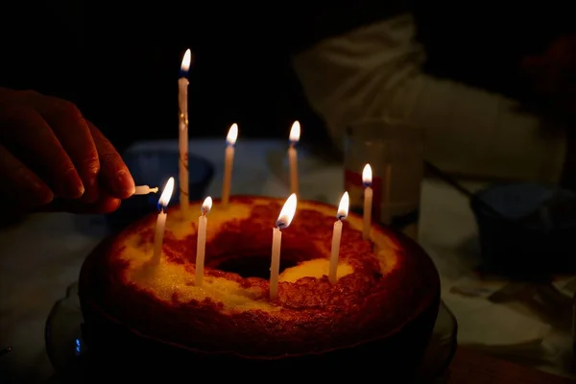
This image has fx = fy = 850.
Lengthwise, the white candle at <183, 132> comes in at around 0.127 meters.
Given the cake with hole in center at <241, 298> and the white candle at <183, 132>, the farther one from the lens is the white candle.
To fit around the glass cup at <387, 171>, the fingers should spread 0.079 meters.
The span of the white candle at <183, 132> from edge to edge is 0.006 meters.
